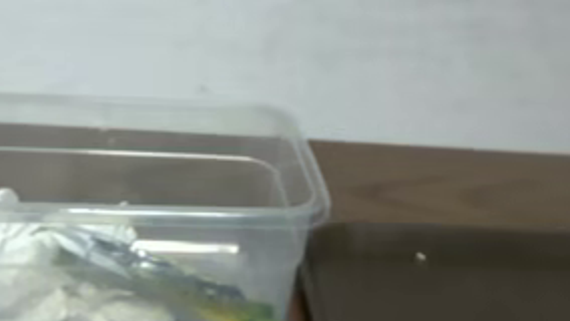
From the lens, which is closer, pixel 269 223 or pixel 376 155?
pixel 269 223

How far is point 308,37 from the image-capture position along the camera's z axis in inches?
23.05

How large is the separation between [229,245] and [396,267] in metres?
0.19

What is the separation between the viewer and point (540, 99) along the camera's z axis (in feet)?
2.14

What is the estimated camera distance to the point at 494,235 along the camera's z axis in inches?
18.86

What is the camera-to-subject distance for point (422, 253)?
46.1 centimetres

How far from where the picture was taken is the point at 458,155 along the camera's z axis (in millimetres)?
643

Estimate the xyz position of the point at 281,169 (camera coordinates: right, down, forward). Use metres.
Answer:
(-0.002, 0.006, 0.364)

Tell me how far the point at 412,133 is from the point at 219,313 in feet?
1.25

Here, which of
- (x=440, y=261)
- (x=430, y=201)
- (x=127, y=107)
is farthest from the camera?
(x=430, y=201)

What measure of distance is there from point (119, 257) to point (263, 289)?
0.229ft

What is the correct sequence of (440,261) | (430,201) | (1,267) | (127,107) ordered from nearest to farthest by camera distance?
(1,267), (127,107), (440,261), (430,201)

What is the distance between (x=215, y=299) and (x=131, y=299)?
0.131 ft

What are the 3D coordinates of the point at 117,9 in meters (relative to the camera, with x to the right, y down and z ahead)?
(-0.140, -0.125, 0.545)

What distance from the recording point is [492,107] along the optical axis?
2.122 feet

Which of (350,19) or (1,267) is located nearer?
(1,267)

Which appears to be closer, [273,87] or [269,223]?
[269,223]

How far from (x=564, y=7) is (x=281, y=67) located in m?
0.26

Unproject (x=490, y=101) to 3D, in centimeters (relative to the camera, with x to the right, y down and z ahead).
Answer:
(19.1, -5.4, 64.3)

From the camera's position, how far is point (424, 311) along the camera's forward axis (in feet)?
1.32

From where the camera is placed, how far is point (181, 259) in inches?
11.40

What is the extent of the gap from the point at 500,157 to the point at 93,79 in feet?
1.27

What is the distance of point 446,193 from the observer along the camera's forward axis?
560mm
